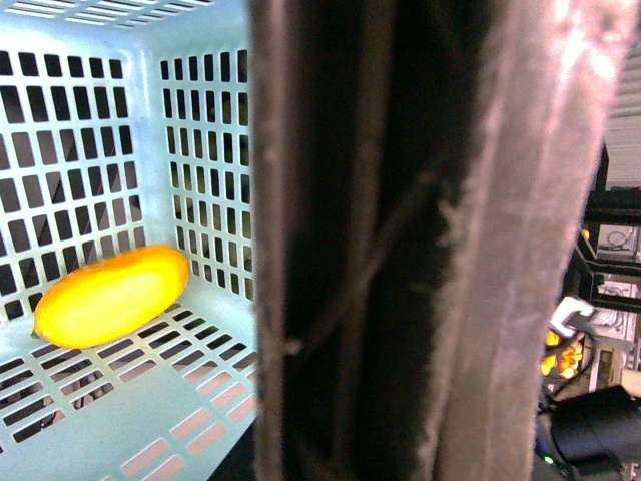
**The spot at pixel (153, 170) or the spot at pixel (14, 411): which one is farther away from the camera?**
The spot at pixel (153, 170)

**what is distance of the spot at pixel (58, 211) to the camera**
Approx. 11.1 in

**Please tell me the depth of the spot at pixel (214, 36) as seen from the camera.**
Approx. 9.9 in

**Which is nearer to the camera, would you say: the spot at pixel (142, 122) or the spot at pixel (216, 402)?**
The spot at pixel (216, 402)

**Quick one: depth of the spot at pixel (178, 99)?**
Approx. 11.4 in

